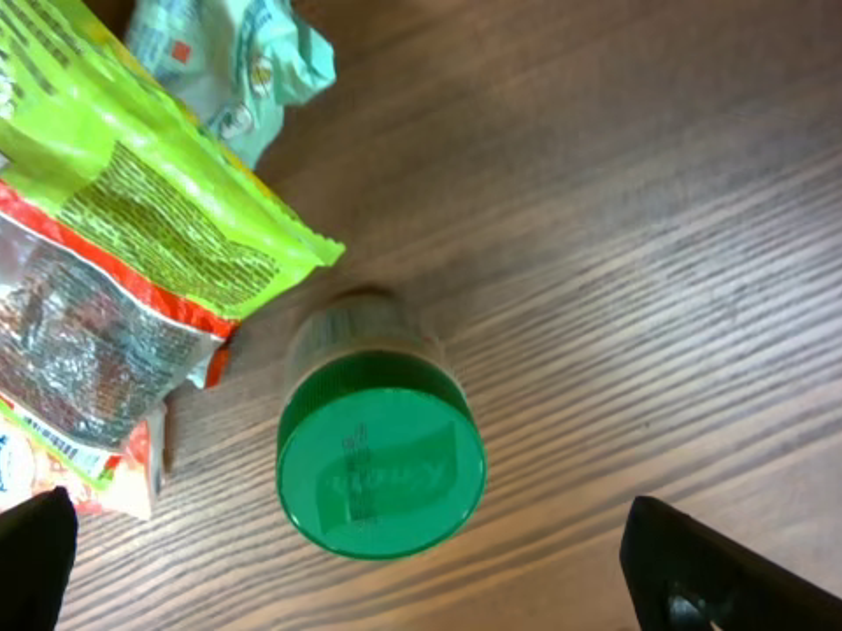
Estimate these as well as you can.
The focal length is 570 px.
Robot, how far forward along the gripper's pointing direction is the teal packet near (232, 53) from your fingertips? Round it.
11 cm
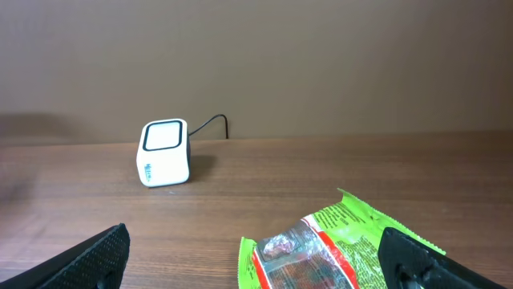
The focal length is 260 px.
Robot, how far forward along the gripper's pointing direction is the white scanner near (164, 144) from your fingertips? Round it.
36 cm
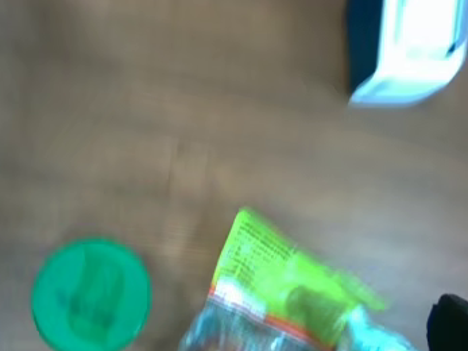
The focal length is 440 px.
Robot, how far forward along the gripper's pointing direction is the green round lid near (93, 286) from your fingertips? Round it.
12 cm
